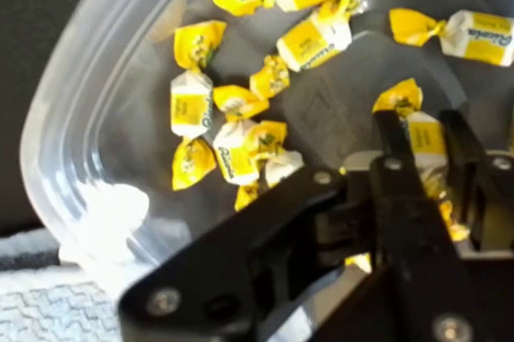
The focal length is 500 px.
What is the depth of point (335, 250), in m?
0.122
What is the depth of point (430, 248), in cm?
8.9
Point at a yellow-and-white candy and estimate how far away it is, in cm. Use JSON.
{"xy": [482, 37], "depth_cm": 16.0}
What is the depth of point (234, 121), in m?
0.183
